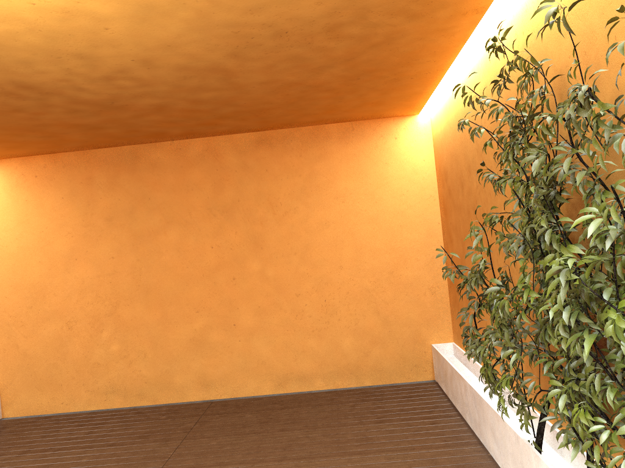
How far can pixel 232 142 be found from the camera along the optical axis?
6212 mm

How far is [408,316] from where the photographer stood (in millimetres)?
6101

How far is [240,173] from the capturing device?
6.20m

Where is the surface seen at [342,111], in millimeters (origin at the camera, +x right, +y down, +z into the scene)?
(309, -1277, 5650)

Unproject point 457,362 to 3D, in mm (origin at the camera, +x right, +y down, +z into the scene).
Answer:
(1526, 1359, 5700)

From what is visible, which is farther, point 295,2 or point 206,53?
point 206,53

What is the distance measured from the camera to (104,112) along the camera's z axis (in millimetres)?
4806

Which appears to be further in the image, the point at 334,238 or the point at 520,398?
the point at 334,238

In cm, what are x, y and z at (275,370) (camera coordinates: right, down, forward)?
(-42, 156, 615)

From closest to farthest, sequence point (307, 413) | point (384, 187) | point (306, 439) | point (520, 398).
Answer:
point (520, 398)
point (306, 439)
point (307, 413)
point (384, 187)

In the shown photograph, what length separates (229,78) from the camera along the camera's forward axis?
13.9 ft

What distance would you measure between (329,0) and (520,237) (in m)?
1.73

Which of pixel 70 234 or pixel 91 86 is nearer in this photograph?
pixel 91 86

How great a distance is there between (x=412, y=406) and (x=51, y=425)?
379 cm

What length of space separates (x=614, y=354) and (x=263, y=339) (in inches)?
185

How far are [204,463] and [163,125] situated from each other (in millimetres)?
3220

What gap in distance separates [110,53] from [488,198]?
9.49 ft

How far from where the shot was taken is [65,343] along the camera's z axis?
625cm

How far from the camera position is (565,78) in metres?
2.69

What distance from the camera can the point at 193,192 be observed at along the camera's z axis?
622cm

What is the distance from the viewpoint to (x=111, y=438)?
16.8 feet

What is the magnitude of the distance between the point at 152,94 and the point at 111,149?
2.12 metres

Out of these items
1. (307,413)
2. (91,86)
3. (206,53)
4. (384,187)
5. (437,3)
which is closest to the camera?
(437,3)
